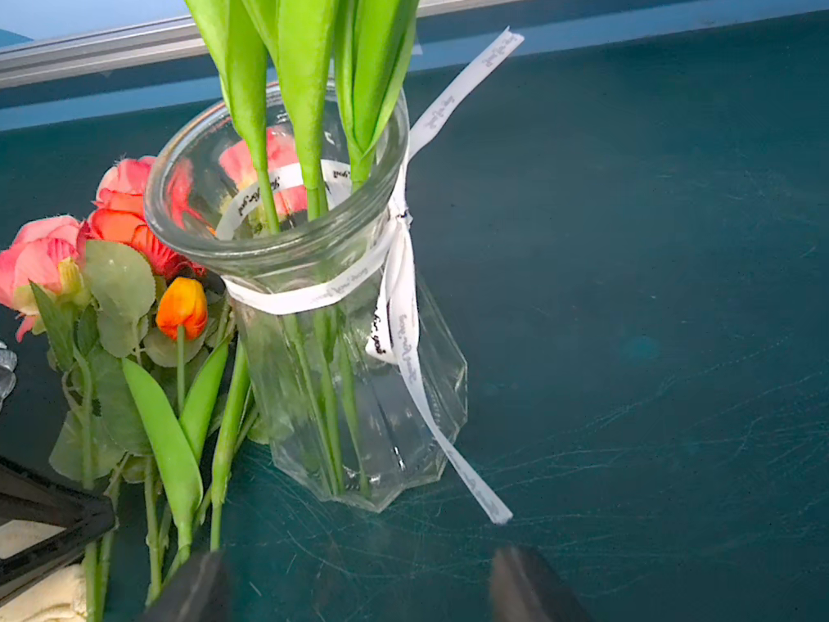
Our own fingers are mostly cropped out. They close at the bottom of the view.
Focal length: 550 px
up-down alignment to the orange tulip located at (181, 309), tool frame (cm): 10 down
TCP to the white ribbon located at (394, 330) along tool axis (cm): 12
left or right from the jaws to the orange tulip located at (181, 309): left
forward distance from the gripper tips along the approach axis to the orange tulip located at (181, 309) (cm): 26
